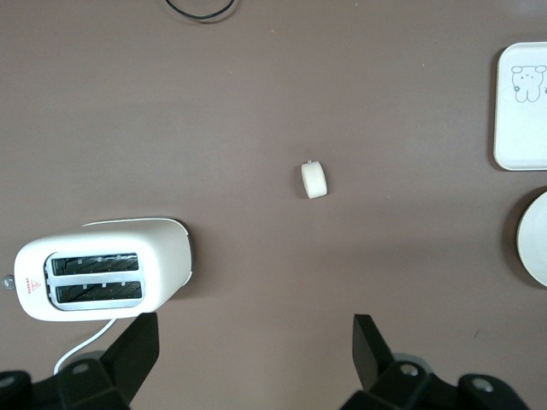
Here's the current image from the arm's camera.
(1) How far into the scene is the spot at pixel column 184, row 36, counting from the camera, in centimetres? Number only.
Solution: 59.6
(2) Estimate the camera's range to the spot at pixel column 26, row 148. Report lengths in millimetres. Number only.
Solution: 622
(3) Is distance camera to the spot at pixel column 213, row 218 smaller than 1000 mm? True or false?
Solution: true
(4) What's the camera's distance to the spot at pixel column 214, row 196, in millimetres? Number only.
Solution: 621
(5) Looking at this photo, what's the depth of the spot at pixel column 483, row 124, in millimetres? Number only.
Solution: 596
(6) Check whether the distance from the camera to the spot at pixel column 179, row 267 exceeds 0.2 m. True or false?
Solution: true
